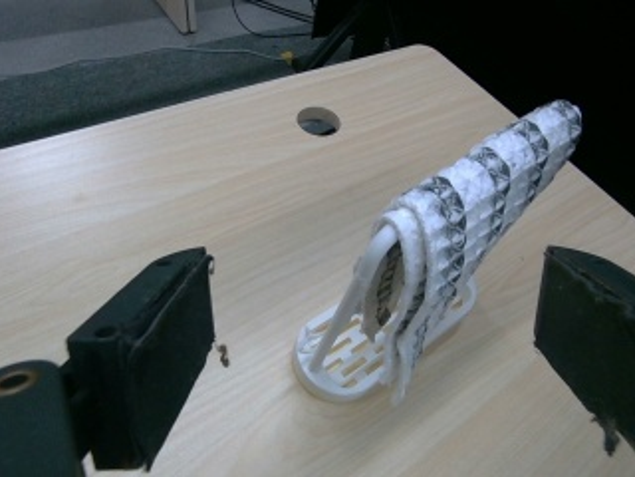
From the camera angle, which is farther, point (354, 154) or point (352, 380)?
point (354, 154)

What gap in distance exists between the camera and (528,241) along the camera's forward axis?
0.425m

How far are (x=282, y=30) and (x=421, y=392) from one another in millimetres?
1706

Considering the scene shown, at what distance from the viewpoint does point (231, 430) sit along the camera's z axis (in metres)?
0.289

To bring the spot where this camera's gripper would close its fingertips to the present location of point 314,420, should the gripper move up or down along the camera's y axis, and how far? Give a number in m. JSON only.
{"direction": "down", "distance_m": 0.119}

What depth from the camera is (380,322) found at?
8.67 inches

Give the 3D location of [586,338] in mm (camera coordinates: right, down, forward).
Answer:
(49, 18, 76)

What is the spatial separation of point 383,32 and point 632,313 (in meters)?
1.536

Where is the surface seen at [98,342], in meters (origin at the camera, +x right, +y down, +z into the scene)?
(-0.031, 0.015, 0.062)

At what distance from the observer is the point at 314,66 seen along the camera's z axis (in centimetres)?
143.9

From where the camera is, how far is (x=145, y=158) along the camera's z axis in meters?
0.416

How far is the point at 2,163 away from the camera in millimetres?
390

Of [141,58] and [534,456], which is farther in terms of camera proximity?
[141,58]

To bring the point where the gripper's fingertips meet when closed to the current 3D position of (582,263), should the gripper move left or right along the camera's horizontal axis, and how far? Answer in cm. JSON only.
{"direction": "right", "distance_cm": 3.6}

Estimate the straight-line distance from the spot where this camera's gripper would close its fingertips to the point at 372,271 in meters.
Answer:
0.060

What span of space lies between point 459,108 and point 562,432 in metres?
0.384

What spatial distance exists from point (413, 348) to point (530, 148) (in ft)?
0.372

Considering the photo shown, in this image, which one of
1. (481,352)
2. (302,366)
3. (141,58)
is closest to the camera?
(302,366)

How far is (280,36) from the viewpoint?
5.573ft

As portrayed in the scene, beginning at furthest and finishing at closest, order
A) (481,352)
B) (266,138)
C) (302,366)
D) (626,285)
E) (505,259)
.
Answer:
(266,138), (505,259), (481,352), (302,366), (626,285)

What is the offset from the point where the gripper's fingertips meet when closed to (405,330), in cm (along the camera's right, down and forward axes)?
(2.6, 3.6, 8.8)

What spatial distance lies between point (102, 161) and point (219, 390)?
0.242 m

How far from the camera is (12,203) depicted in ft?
1.203

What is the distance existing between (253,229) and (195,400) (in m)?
0.150

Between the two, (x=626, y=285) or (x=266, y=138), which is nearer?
(x=626, y=285)

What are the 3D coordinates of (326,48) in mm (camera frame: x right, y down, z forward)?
(31, -622, 1410)

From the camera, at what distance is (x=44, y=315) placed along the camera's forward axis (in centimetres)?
31.7
